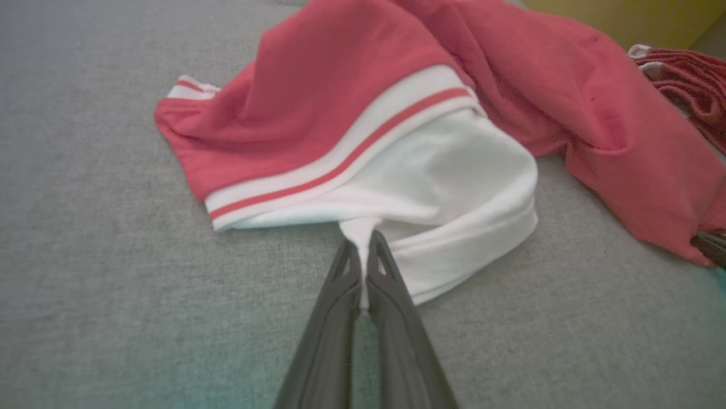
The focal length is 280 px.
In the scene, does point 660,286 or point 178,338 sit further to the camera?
point 660,286

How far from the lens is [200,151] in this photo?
0.378ft

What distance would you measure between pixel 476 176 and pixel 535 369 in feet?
0.252

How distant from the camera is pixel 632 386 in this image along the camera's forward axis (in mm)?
107

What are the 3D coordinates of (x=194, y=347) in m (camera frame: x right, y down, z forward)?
(-0.053, 0.041, 0.085)

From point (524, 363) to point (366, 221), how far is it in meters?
0.080

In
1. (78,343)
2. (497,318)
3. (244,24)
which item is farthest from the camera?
(244,24)

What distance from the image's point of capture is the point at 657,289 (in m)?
0.133

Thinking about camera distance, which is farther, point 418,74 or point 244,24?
point 244,24

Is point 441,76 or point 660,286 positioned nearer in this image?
point 441,76

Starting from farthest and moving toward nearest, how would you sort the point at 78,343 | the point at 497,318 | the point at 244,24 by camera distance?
the point at 244,24 → the point at 497,318 → the point at 78,343

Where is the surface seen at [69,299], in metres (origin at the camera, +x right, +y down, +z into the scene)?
(-0.095, 0.027, 0.084)

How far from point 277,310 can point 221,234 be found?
3.6 centimetres

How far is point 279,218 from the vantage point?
0.106m

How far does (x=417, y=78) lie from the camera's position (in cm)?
9.5

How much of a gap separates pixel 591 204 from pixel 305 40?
169mm

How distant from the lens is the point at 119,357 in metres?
0.080

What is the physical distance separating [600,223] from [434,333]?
0.388 ft

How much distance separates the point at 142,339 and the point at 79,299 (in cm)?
2.6

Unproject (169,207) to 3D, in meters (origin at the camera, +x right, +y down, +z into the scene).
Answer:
(-0.076, -0.004, 0.107)

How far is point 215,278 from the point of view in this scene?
9.7 centimetres

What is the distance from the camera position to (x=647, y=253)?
0.143m

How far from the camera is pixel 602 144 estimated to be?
137mm
